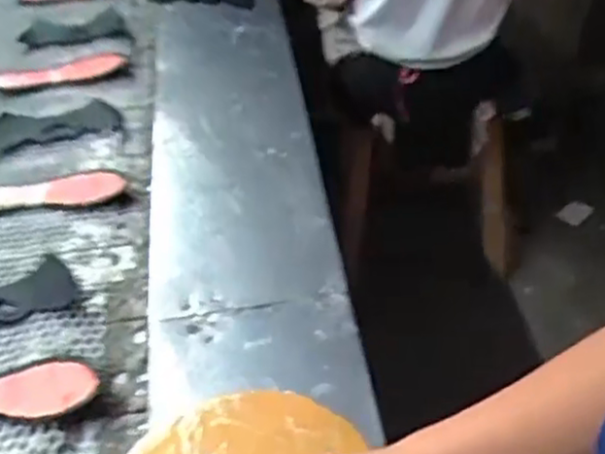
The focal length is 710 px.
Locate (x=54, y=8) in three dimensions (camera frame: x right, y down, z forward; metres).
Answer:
(-0.505, -0.446, 1.468)

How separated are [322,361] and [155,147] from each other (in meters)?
0.493

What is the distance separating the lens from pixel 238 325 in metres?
0.829

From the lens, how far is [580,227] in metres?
1.969

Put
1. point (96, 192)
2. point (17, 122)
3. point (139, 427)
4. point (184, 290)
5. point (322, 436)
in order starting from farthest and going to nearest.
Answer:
point (17, 122)
point (96, 192)
point (184, 290)
point (139, 427)
point (322, 436)

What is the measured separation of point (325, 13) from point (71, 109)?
560 mm

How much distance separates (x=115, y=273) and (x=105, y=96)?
1.384 feet

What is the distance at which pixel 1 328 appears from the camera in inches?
34.15

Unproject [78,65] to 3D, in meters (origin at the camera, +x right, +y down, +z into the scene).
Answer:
(-0.394, -0.283, 1.264)

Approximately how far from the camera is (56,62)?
1.290 metres

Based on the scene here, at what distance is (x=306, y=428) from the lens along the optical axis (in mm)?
661

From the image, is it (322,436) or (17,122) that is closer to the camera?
(322,436)

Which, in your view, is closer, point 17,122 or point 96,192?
point 96,192

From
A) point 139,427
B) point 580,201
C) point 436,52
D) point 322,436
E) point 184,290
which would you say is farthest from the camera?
point 580,201

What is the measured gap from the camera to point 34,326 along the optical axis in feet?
2.830

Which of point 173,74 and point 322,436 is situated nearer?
point 322,436

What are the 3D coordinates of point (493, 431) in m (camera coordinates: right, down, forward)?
(0.122, 0.130, 0.453)

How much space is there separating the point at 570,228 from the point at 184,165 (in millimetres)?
1319

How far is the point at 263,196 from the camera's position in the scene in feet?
3.221

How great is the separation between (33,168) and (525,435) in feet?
2.929

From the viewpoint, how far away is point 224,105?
1191mm

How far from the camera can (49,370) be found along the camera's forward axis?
0.796m

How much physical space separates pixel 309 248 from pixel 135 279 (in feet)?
0.735
